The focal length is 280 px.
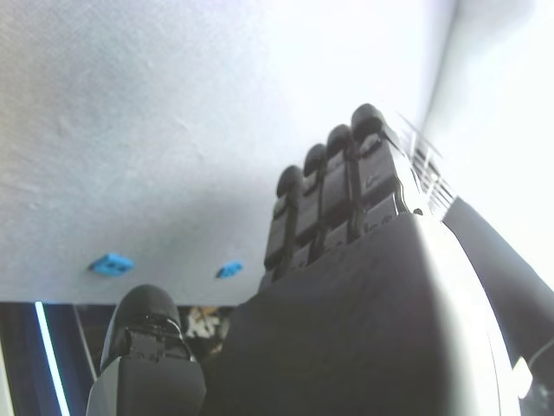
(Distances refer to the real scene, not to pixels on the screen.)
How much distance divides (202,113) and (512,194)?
0.499m

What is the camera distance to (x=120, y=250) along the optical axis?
13.48 inches

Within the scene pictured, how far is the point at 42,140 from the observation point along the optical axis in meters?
0.195

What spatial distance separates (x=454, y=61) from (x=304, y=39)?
0.263 meters

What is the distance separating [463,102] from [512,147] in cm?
9.9

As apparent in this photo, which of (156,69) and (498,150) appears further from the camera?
(498,150)

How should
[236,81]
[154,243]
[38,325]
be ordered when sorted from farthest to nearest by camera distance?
[38,325], [154,243], [236,81]

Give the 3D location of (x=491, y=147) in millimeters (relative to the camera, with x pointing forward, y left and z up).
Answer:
(450, -310, 117)

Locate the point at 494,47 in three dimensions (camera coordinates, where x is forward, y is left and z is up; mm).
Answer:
(337, -239, 210)

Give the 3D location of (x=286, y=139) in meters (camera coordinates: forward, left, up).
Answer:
(0.343, 0.012, 0.099)

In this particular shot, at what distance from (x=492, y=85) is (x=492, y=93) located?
12 mm

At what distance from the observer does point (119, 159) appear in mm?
241

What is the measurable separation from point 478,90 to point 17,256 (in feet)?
1.894

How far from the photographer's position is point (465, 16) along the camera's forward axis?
1.107ft

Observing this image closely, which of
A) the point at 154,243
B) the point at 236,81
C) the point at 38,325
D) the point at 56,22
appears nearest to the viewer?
the point at 56,22

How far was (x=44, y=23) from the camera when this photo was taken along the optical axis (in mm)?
149

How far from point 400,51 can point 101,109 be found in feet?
1.057

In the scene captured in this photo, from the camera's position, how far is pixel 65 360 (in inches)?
20.68

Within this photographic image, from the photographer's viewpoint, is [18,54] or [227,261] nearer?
[18,54]

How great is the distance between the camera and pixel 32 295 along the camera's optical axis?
0.311 m

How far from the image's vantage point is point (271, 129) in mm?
316

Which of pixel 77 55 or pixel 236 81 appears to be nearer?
pixel 77 55

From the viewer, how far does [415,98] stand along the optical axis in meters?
0.446
